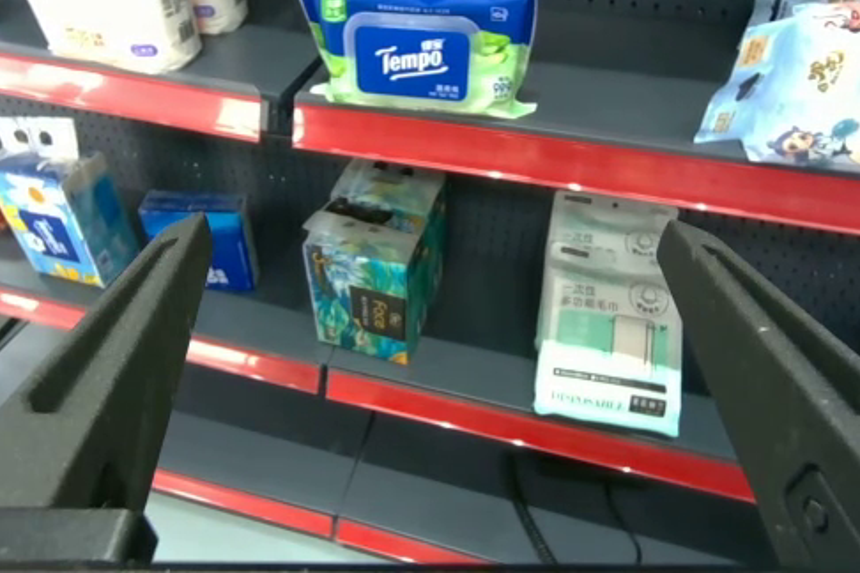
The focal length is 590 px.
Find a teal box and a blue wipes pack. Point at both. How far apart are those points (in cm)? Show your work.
Teal box: pixel (55, 193), depth ≈ 75.4 cm
Blue wipes pack: pixel (422, 48), depth ≈ 47.1 cm
Difference across the image ≈ 47.0 cm
Depth difference = 75.4 - 47.1 = 28.3 cm
Distance = √(difference across the image² + depth difference²) = √(47.0² + 28.3²) = 54.9 cm
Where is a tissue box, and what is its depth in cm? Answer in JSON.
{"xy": [167, 207], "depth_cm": 77.0}
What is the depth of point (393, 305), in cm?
71.0
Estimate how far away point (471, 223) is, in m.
0.918
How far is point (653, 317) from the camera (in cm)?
74.9
